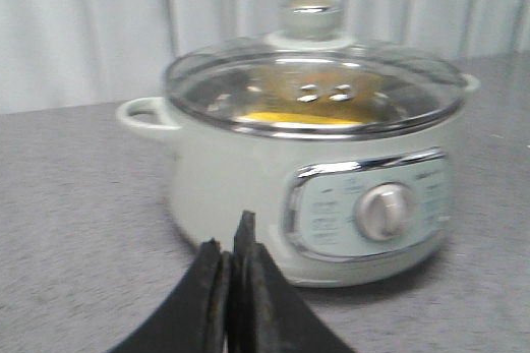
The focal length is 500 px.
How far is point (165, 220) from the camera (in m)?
0.469
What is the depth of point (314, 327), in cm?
8.2
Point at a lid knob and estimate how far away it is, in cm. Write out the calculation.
Position in the image: (310, 18)
Edge pixels: (282, 19), (341, 19)
Span in pixels = 341 - 282 = 59 px
True span ~ 4.5 cm
Depth = focal length * true span / span in pixels = 500 * 4.5 / 59 = 38.1 cm
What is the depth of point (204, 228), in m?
0.370
